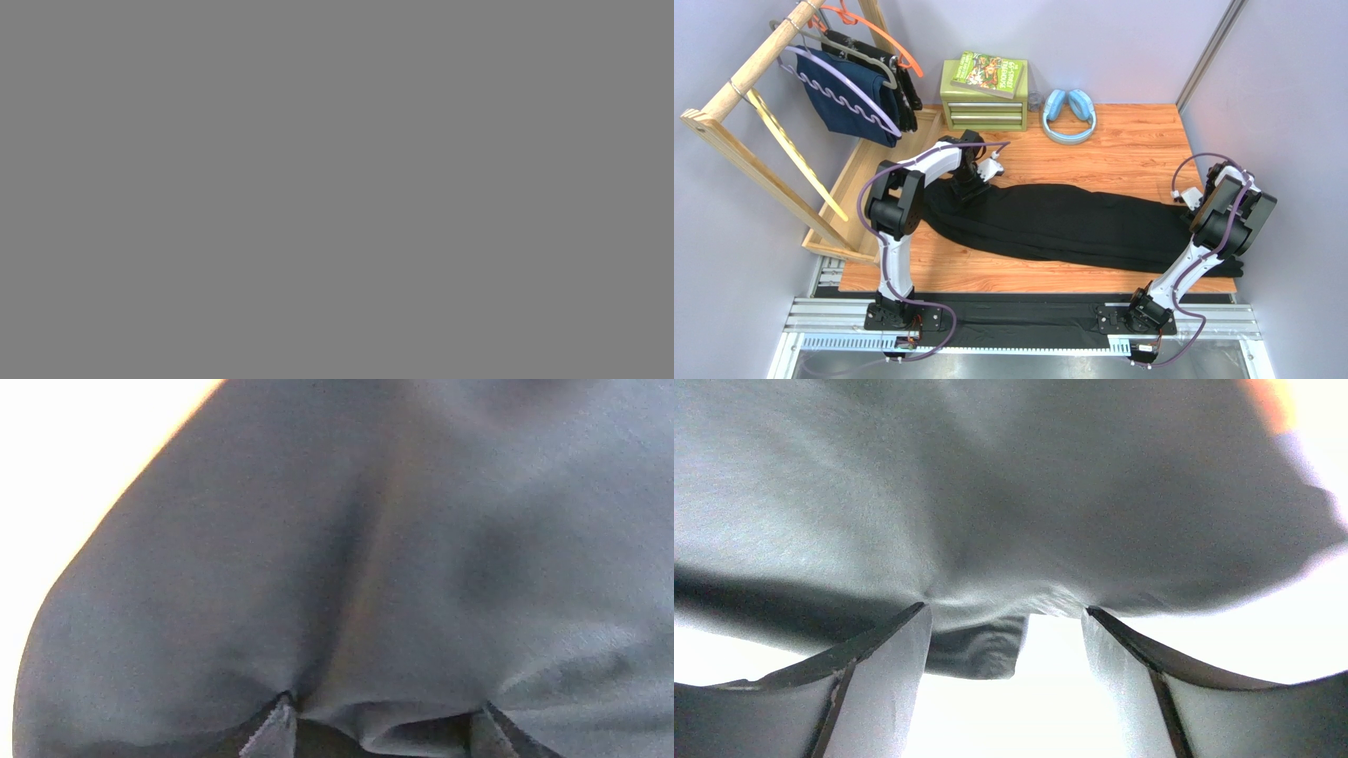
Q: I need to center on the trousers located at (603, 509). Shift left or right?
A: right
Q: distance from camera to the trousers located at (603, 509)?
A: 11.2 cm
